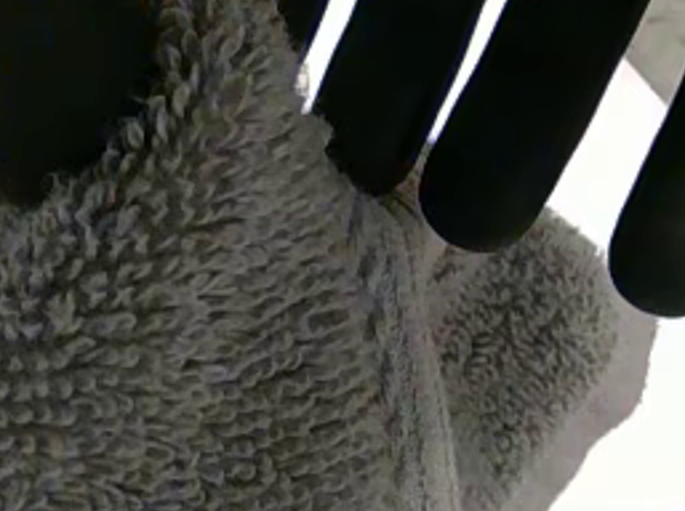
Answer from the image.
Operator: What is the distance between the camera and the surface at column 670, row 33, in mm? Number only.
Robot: 637
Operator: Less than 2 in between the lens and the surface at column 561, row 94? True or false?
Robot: False.
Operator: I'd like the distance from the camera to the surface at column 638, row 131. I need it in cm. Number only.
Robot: 60.5
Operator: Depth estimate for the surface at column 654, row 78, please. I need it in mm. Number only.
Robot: 649
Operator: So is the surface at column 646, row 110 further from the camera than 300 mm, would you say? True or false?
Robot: True.
